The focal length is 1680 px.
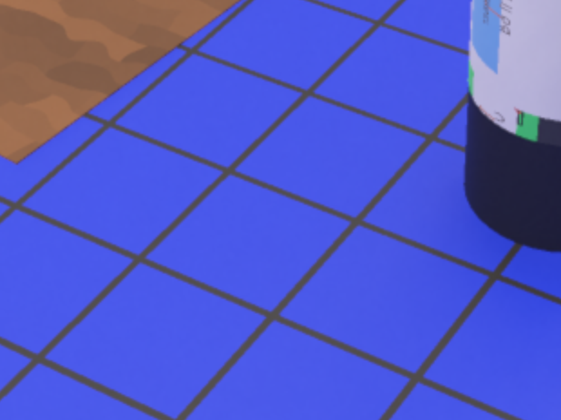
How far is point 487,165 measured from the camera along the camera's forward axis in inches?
19.09

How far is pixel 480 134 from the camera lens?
18.99 inches

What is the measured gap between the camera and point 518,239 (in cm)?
49.1

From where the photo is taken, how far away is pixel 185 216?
1.663 feet

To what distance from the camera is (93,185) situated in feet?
1.70

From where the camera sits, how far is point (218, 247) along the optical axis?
496 mm

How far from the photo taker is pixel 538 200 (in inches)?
18.83
